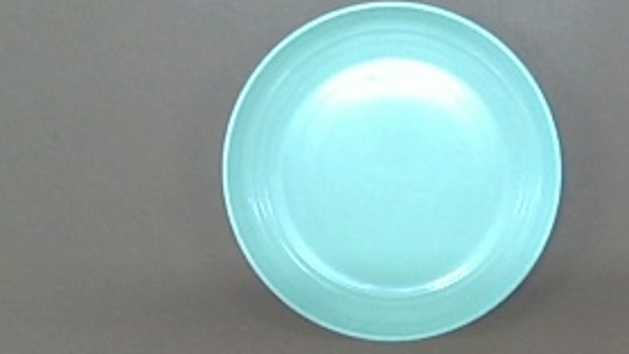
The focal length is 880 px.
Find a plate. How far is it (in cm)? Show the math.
Location: (391, 145)
Edges: (224, 171), (560, 171)
Apparent size = 560 − 224 = 336 px
Actual size ≈ 19.7 cm
Depth = focal length × actual size ÷ apparent size = 880 × 19.7 ÷ 336 = 51.6 cm
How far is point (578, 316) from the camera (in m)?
0.548
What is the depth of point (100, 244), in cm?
54.7
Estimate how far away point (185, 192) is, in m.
0.540
